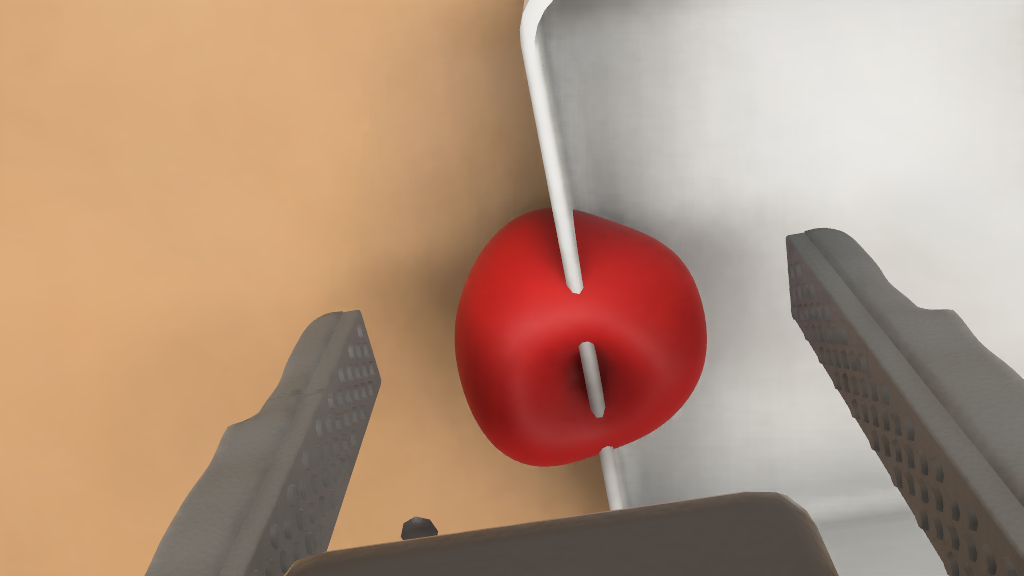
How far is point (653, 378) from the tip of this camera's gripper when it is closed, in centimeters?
2.1

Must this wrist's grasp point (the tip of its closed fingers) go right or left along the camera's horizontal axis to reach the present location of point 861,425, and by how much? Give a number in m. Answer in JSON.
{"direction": "right", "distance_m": 0.040}

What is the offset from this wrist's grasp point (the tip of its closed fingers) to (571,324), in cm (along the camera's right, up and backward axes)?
(-0.1, -0.2, 0.2)

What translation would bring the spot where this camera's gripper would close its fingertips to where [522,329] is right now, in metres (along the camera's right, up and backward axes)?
(-0.010, -0.003, 0.002)

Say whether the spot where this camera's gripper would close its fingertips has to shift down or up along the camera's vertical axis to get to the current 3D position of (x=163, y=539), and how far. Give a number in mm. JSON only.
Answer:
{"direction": "down", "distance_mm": 28}

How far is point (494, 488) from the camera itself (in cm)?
24.6

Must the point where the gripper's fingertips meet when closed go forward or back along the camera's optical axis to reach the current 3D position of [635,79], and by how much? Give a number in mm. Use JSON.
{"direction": "forward", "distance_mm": 27}

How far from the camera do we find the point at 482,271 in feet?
0.585

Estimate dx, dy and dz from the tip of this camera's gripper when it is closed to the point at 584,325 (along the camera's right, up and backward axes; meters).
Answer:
(0.002, -0.003, 0.002)

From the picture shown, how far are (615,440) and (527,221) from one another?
4.9 centimetres

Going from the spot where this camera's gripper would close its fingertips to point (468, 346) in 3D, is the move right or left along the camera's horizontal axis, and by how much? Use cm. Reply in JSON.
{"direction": "left", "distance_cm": 2.1}

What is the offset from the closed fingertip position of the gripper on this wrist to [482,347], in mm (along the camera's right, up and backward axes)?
(-18, -7, -3)

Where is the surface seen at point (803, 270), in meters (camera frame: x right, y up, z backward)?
(0.050, 0.003, -0.150)

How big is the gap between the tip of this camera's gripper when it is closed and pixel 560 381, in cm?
1.7

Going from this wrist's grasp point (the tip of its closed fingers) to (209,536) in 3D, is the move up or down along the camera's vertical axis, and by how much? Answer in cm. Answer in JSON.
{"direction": "down", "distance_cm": 2.7}

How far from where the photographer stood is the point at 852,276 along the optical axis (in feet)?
0.456

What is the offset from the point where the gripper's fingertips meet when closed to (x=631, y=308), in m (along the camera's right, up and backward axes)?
(0.011, 0.001, 0.000)

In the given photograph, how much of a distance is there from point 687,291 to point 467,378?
0.048 meters

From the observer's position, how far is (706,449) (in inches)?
9.26
